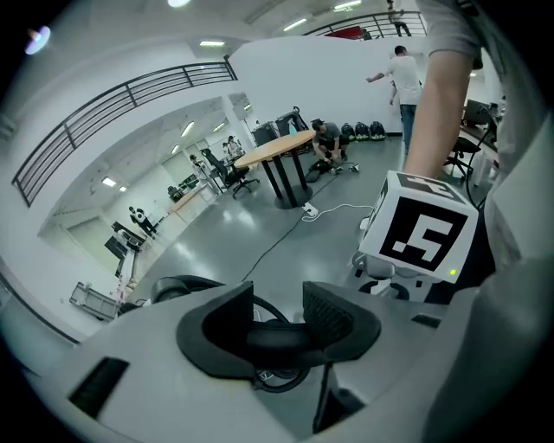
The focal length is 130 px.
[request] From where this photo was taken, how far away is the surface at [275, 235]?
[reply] approximately 1.40 m
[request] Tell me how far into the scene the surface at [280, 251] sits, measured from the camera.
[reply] approximately 1.23 m
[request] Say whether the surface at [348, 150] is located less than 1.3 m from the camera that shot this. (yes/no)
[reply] no
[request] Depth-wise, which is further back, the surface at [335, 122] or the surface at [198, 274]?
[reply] the surface at [335, 122]
